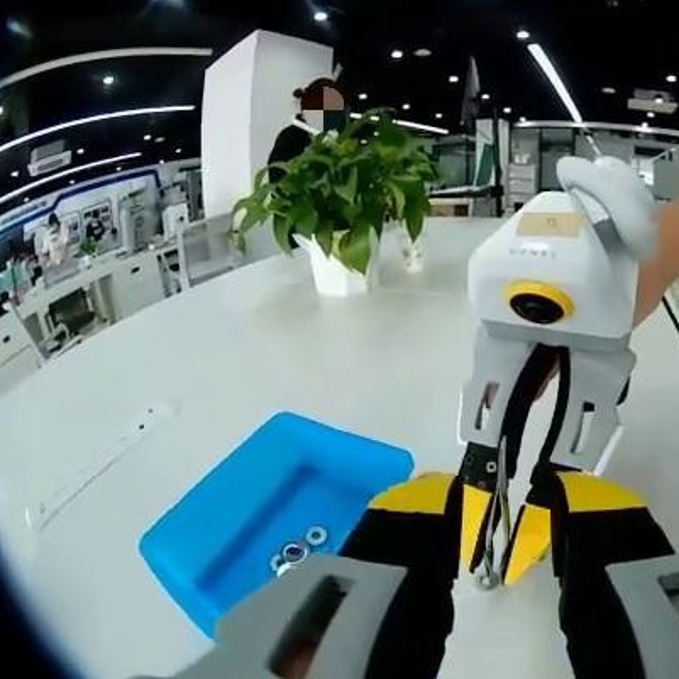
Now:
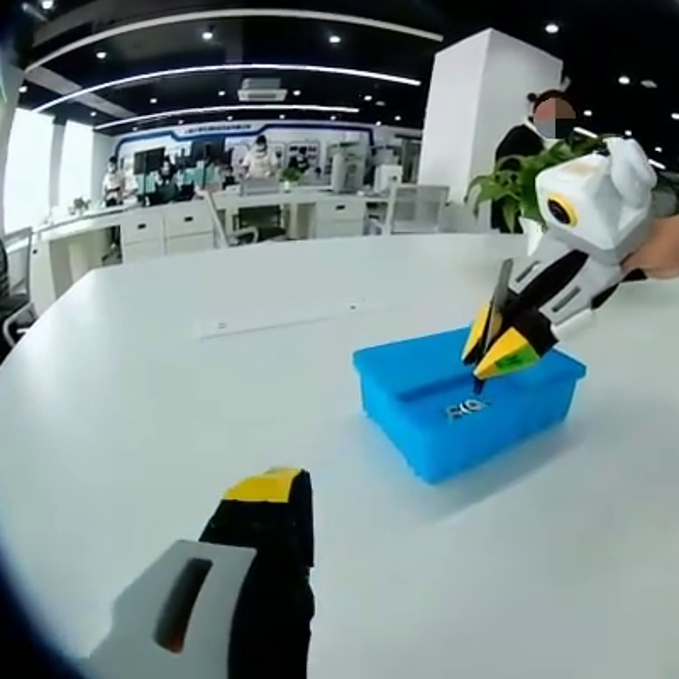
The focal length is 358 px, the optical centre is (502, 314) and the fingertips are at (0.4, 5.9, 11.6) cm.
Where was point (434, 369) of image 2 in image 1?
[248, 501]
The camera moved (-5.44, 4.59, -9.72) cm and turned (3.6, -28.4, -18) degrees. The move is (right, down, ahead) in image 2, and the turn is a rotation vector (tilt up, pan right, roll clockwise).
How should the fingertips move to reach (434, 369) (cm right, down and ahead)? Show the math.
Same point in image 1: (248, 501)
Lens distortion: too large to triangulate
Depth: about 33.3 cm
Right of the camera: about -6.5 cm
Down from the camera: about 5.3 cm
Offset = (right, down, depth) - fingertips = (-6.5, 5.3, 33.3) - (0.4, 5.9, 11.6) = (-6.9, -0.6, 21.7) cm
Between the fingers? no
